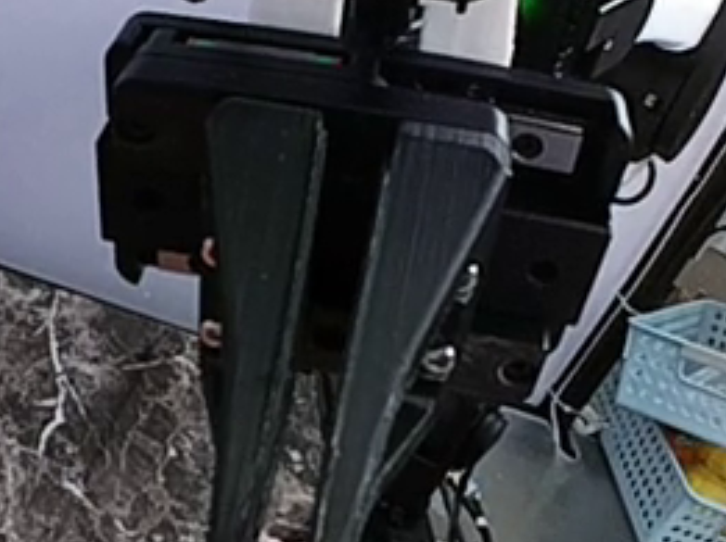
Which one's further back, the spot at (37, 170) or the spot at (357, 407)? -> spot at (37, 170)
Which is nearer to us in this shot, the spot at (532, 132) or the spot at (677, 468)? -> spot at (532, 132)
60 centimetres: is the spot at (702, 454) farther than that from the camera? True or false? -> true
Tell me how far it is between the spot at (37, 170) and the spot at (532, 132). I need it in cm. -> 67.1
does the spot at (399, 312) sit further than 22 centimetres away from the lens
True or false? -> false
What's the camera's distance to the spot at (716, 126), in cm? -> 85.7
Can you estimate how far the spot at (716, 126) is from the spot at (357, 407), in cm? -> 80.9
